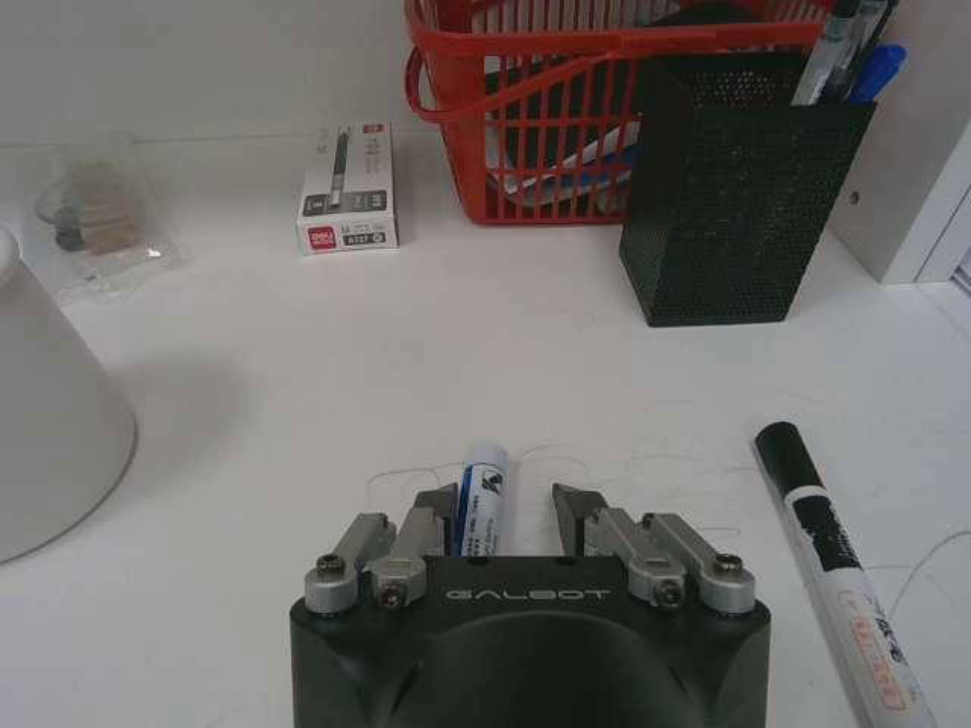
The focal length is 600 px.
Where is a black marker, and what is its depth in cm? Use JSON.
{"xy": [835, 569], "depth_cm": 19.3}
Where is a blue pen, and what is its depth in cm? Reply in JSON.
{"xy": [481, 496], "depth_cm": 20.9}
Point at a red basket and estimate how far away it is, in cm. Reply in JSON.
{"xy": [531, 120], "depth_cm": 31.5}
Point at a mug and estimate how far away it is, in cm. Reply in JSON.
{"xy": [46, 426], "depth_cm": 20.2}
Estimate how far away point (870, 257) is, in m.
0.331
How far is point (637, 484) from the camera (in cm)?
23.3
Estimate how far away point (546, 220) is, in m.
0.367
